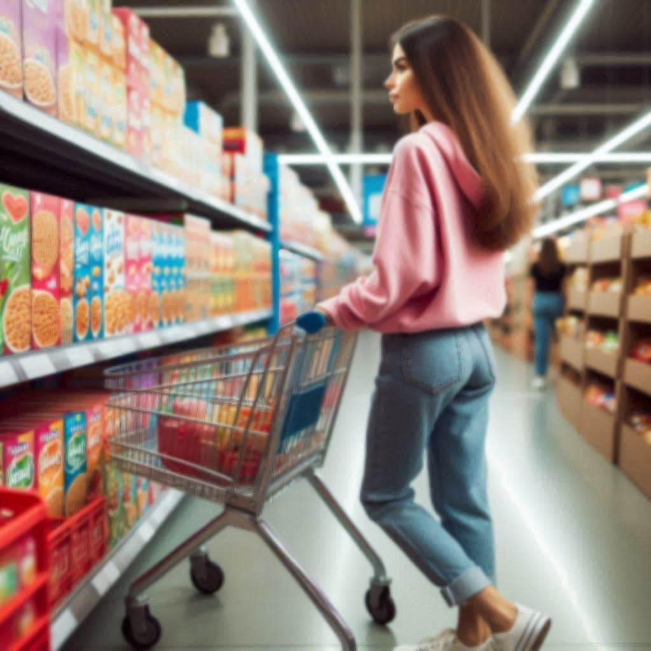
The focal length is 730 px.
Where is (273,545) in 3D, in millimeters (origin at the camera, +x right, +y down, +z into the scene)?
(-136, 580, 1909)

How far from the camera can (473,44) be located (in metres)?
1.87

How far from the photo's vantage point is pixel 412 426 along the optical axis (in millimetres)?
1792

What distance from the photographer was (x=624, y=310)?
441 centimetres

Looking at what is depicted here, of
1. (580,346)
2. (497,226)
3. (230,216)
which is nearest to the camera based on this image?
(497,226)

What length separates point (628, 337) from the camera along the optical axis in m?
4.31

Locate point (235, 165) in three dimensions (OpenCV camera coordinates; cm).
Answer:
(-48, -85, 385)

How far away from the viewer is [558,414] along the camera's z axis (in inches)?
243

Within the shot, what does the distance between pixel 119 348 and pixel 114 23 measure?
1019 mm

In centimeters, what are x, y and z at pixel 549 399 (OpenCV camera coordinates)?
(216, 71, 698)

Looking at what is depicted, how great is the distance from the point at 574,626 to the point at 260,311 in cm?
258

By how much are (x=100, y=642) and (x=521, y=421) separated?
4.25 m

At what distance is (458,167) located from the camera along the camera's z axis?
1.80m

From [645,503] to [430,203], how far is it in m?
2.47

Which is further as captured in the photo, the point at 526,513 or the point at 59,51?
the point at 526,513

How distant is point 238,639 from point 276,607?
0.24 m

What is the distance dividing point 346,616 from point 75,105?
67.8 inches

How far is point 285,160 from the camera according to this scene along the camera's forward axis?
1068 cm

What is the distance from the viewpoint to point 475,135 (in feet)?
5.96

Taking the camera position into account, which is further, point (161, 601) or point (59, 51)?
point (161, 601)

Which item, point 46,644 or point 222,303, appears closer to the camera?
point 46,644

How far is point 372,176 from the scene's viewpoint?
47.1 ft

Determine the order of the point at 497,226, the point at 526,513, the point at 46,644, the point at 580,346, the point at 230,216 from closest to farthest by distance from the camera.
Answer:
1. the point at 46,644
2. the point at 497,226
3. the point at 526,513
4. the point at 230,216
5. the point at 580,346
